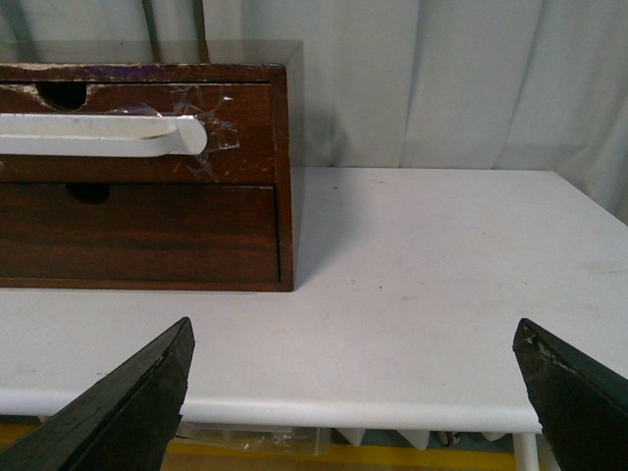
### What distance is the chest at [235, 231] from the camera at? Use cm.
35.3 cm

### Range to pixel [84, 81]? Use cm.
29.2 cm

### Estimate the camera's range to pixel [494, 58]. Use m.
0.569 m

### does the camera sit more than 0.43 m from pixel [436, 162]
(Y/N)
Y

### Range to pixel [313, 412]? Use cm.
28.5 cm

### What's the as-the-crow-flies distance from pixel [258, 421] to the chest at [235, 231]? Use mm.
160 mm

